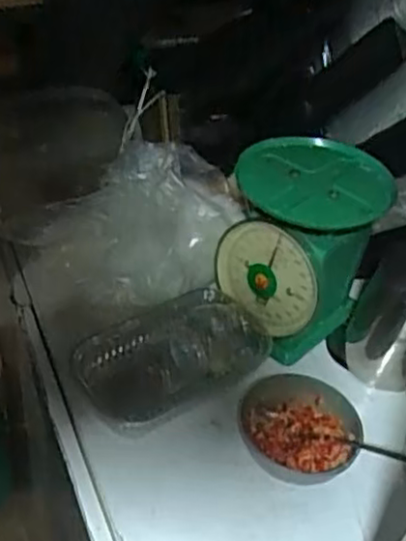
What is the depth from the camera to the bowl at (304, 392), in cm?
65.5
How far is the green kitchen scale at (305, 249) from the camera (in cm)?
76.1
